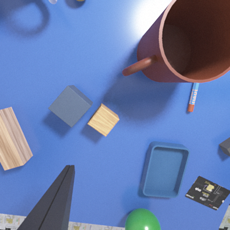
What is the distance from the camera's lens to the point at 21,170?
0.274 m

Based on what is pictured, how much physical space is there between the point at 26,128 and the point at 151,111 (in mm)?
220

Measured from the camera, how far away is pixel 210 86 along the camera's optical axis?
10.37 inches

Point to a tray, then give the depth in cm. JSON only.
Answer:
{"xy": [164, 169], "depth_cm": 29.0}

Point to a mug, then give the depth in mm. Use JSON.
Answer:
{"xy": [186, 43], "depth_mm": 241}

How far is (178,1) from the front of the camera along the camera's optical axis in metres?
0.156

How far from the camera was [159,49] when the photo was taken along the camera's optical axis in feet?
0.484

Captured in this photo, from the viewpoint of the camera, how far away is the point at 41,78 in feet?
0.794

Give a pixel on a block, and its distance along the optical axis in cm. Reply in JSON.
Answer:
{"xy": [70, 105], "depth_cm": 21.2}

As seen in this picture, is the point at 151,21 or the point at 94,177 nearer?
the point at 151,21

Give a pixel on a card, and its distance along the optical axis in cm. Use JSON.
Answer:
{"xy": [207, 193], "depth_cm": 31.2}

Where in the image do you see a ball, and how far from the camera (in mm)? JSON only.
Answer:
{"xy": [142, 220], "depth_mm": 262}

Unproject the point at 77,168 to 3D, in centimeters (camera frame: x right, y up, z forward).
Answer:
(-7.0, -10.0, 28.1)

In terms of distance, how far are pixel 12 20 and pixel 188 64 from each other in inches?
11.01

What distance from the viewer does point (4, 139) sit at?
22.7 centimetres

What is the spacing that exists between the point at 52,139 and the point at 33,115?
51 millimetres

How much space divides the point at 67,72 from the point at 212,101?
0.841ft

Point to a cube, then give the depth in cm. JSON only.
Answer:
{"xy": [103, 120], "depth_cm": 22.8}

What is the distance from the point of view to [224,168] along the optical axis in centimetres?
30.3

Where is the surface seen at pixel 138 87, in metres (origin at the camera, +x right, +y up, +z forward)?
(0.040, 0.047, 0.256)

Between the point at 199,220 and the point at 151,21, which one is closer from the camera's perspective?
the point at 151,21

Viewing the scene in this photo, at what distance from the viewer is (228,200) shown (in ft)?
1.052
